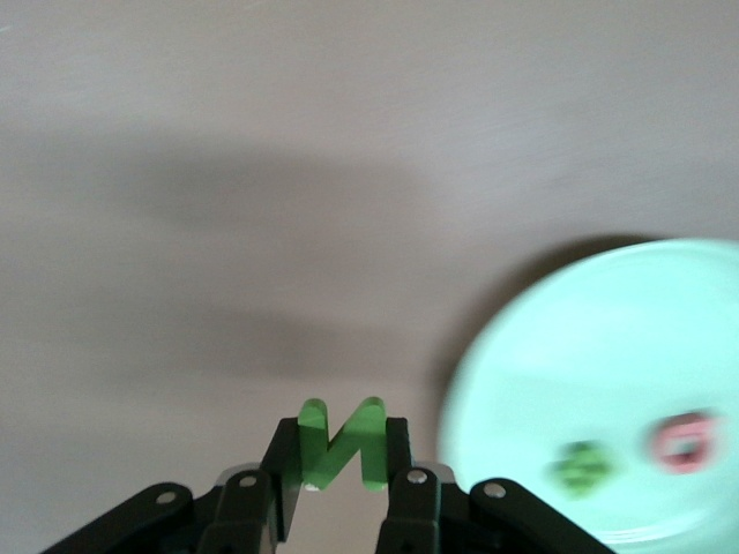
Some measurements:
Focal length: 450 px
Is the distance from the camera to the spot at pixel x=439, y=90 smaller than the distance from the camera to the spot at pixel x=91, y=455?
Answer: yes
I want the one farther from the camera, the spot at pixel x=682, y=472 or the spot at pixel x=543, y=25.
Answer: the spot at pixel x=682, y=472
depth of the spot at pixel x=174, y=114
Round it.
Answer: about 8 in
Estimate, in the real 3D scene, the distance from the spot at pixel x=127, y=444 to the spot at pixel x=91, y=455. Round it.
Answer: about 1 in
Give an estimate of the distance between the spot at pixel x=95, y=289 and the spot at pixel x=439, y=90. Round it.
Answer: about 8 in
